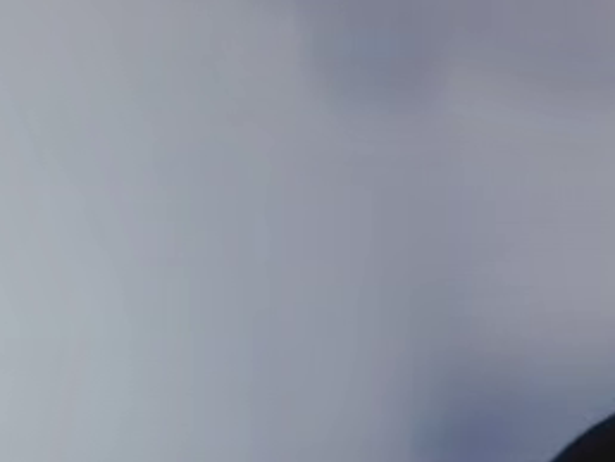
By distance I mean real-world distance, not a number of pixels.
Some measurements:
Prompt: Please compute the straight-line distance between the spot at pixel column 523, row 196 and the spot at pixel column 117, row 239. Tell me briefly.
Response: 4 in

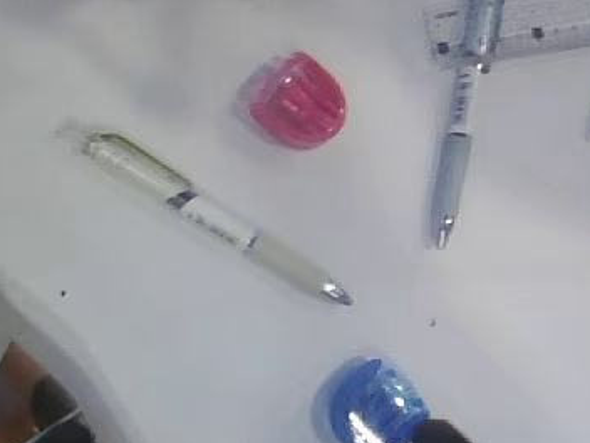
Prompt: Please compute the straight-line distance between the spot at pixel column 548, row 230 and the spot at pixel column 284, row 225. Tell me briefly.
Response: 5 in

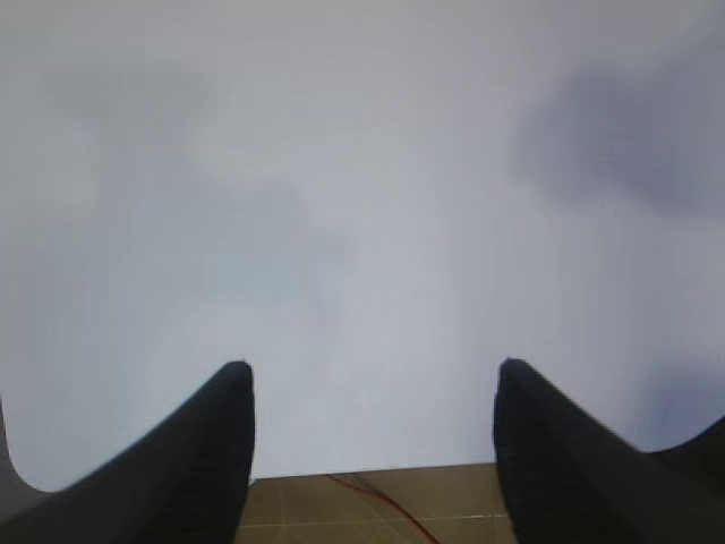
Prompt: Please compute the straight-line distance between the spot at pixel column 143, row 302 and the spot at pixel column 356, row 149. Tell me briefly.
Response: 6 in

